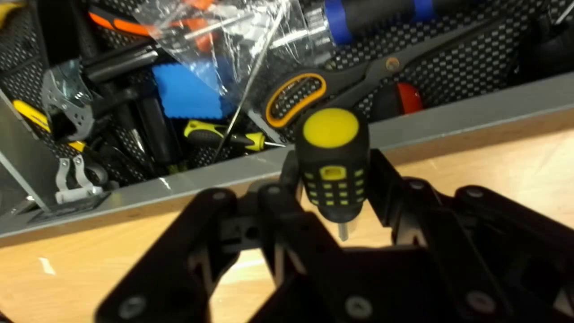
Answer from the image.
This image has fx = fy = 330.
When the clamp at (69,108) and the screwdriver at (332,155) are compared by camera distance, the farther is the clamp.
The camera sees the scissors at (380,69) at a depth of 31.6 cm.
The distance from the bag at (241,40) to the screwdriver at (332,155) is 22.5 cm.
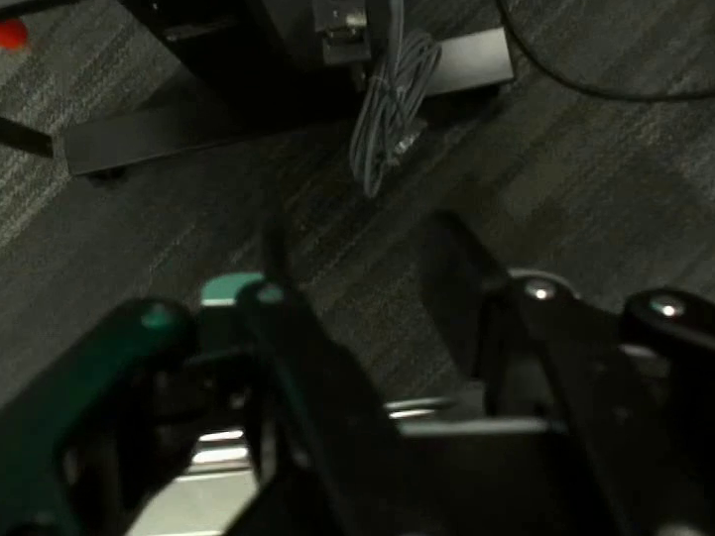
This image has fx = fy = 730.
When the spot at pixel (271,401) and the spot at pixel (297,162) are compared by camera distance, the farther is the spot at pixel (297,162).
The camera sees the spot at pixel (387,377) at a depth of 113.8 cm.
The distance from the spot at pixel (89,368) to the spot at pixel (47,325) is 117.8 cm.
